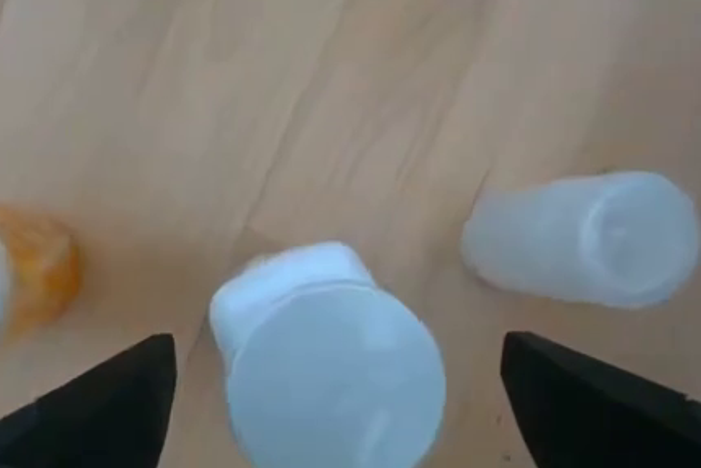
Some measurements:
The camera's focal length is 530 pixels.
Gripper aimed at the white bottle near (586, 238), within 1.6 inches? Nope.
